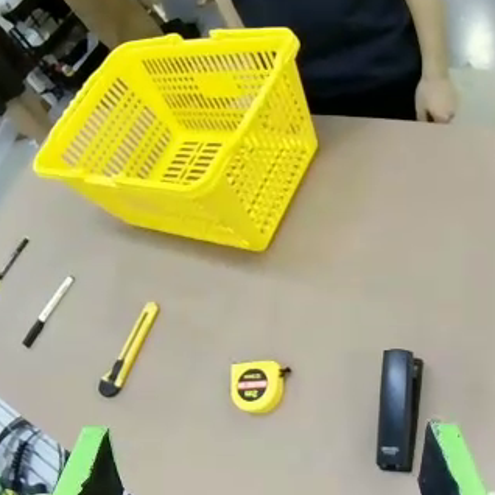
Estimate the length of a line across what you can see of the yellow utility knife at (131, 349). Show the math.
Actual size ≈ 14.3 cm
Endpoints: (104, 396), (157, 306)
Size in pixels = √((157 − 104)² + (396 − 306)²) = 104 px
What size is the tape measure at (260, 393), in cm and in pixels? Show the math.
Actual size ≈ 5.9 cm
Endpoints: (260, 361), (260, 413)
Size in pixels = 413 − 361 = 52 px
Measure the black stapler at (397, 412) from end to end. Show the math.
Actual size ≈ 11.7 cm
Endpoints: (392, 471), (404, 350)
Size in pixels = √((404 − 392)² + (471 − 350)²) = 122 px
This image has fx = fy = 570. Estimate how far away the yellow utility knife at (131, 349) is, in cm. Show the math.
Distance from the camera = focal length × actual size ÷ size in pixels = 570 × 14.3 ÷ 104 = 78.4 cm
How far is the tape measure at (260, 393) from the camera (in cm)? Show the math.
Distance from the camera = focal length × actual size ÷ size in pixels = 570 × 5.9 ÷ 52 = 64.7 cm
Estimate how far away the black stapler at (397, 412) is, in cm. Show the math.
Distance from the camera = focal length × actual size ÷ size in pixels = 570 × 11.7 ÷ 122 = 54.7 cm
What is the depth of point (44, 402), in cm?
78.4
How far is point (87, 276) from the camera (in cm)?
87.9
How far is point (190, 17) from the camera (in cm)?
294.2
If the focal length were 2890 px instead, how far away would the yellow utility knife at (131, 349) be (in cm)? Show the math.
Distance from the camera = focal length × actual size ÷ size in pixels = 2890 × 14.3 ÷ 104 = 397.4 cm
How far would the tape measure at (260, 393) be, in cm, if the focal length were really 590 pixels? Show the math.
Distance from the camera = focal length × actual size ÷ size in pixels = 590 × 5.9 ÷ 52 = 66.9 cm
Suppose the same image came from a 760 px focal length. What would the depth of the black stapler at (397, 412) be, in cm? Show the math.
Distance from the camera = focal length × actual size ÷ size in pixels = 760 × 11.7 ÷ 122 = 72.9 cm
